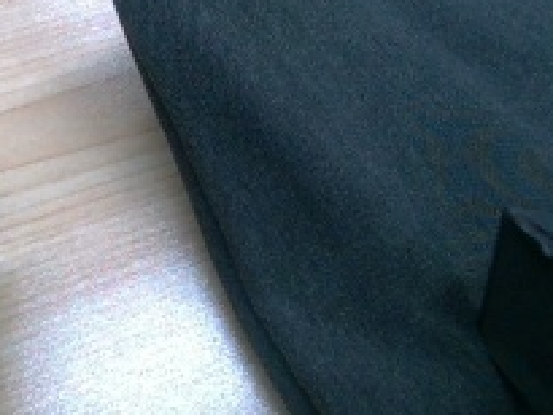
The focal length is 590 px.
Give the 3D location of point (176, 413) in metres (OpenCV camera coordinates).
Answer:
(-0.017, 0.034, 0.094)

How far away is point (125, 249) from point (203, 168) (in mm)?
21

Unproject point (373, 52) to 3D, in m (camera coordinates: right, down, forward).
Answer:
(0.019, -0.032, 0.126)

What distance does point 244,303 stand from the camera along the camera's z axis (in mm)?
94

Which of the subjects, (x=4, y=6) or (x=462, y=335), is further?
(x=4, y=6)

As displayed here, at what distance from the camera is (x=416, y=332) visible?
3.68 inches

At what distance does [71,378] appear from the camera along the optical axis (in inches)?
3.68

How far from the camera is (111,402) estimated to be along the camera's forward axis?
3.64 inches

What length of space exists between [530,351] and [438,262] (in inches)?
0.77

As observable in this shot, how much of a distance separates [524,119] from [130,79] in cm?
7.9

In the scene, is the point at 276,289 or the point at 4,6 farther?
the point at 4,6

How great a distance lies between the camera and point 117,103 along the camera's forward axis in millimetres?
122

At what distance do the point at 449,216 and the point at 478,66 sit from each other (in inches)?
1.54

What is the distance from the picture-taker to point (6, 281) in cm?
10.0

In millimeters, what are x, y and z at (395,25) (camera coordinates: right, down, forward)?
(25, -39, 132)

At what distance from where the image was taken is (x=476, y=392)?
89mm

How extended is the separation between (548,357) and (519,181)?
37 millimetres

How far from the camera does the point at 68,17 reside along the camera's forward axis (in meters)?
0.131

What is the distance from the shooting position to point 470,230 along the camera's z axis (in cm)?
10.4
